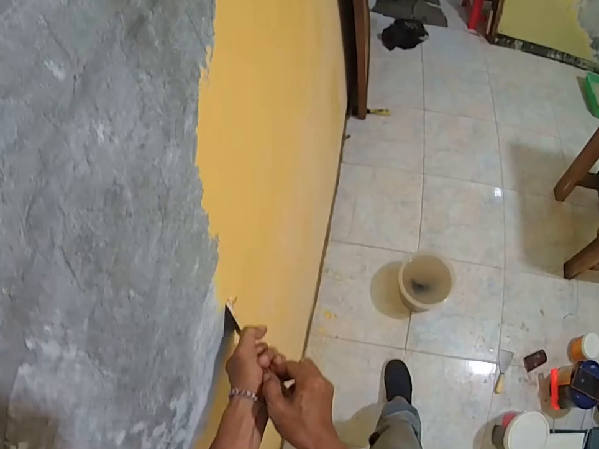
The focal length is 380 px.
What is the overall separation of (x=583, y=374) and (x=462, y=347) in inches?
21.23

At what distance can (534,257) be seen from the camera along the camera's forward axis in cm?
152.6

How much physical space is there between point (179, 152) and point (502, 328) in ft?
4.94

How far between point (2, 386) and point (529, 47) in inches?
118.01

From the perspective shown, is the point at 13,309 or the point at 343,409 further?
the point at 343,409

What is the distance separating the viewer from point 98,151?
0.810 feet

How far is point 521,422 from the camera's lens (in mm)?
1032

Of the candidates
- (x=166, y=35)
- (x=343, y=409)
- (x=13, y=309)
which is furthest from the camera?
(x=343, y=409)

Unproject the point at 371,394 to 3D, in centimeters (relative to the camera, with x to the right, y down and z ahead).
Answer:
(29.0, 64.1, 134.3)

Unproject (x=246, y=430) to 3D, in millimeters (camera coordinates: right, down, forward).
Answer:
(-61, 251, 416)

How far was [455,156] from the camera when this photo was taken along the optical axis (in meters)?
1.75

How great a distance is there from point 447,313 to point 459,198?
553mm

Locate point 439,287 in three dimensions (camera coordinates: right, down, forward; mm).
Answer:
(531, 222, 1354)

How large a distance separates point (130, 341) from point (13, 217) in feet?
0.57

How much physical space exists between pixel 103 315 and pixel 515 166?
6.526ft

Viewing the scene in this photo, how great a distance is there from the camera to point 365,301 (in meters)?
1.51

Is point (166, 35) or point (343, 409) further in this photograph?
point (343, 409)

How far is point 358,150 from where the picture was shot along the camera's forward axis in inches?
73.01

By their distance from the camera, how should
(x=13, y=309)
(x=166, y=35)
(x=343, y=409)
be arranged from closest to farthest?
1. (x=13, y=309)
2. (x=166, y=35)
3. (x=343, y=409)

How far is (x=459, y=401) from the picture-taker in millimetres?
1299

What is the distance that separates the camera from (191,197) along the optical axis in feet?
1.32

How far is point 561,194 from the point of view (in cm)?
158.6
